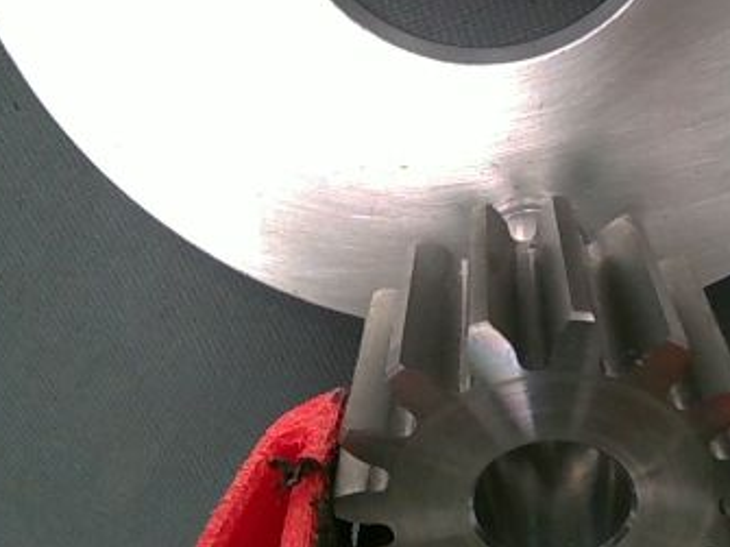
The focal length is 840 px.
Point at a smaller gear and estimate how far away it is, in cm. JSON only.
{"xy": [556, 441], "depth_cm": 7.6}
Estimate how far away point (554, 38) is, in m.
0.111
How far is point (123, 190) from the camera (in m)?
0.119
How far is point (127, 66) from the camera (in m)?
0.111
